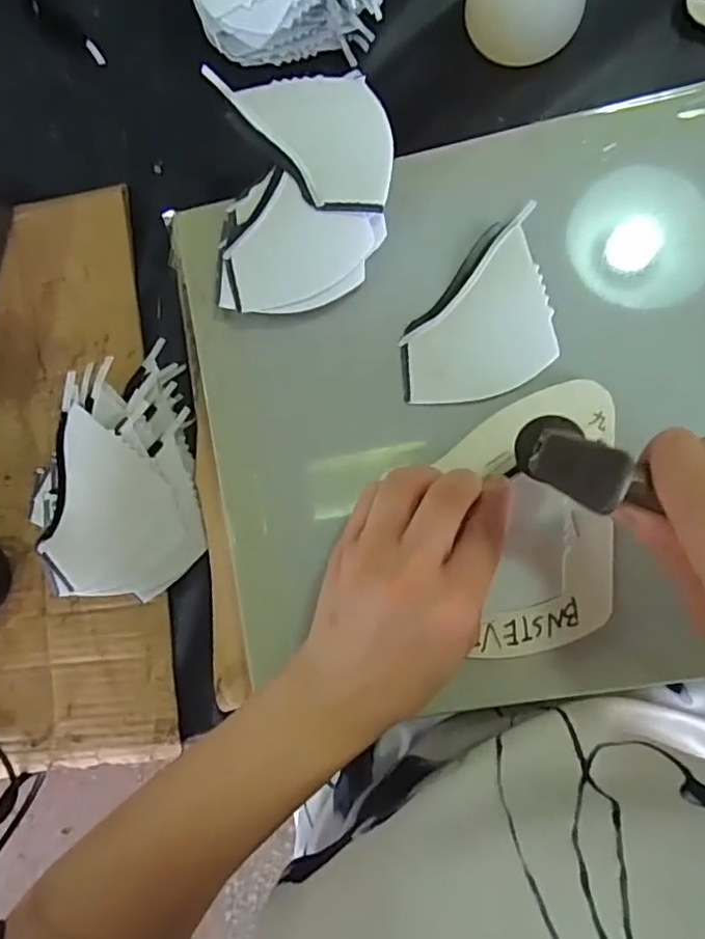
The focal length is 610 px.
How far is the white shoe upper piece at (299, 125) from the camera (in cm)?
31.9
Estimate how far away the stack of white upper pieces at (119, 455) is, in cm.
35.0
